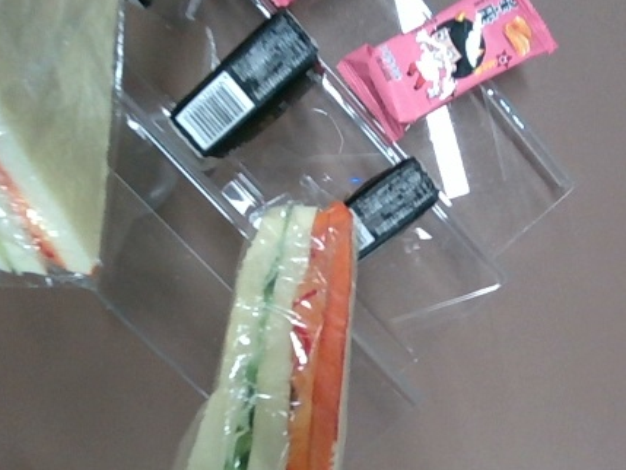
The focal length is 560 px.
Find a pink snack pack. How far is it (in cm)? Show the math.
Location: (492, 31)
Edge pixels: (363, 102), (532, 5)
Span in pixels = sqrt((532 - 363)^2 + (102 - 5)^2) = 195 px
True span ≈ 11.8 cm
Depth = focal length * true span / span in pixels = 560 * 11.8 / 195 = 33.9 cm
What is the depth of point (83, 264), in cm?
25.2
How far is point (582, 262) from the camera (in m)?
0.435
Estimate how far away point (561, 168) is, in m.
0.419
